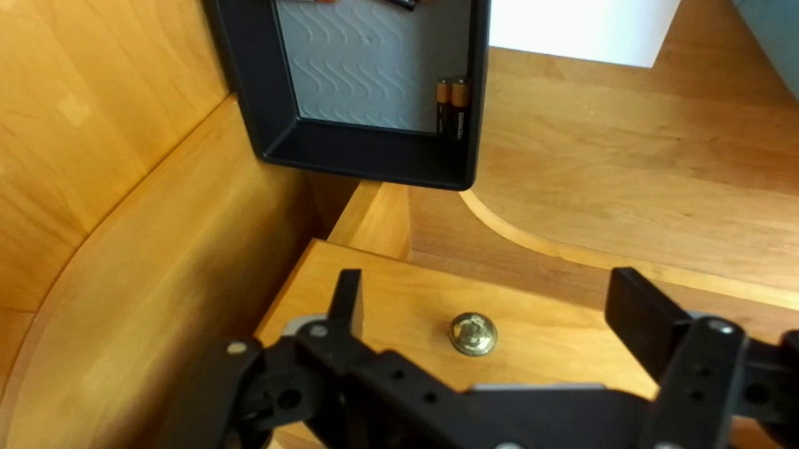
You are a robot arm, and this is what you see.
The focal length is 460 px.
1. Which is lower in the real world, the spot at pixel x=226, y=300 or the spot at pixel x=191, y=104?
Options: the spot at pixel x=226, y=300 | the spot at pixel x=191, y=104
the spot at pixel x=191, y=104
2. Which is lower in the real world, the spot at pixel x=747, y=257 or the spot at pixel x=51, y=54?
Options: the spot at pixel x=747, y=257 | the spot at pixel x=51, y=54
the spot at pixel x=747, y=257
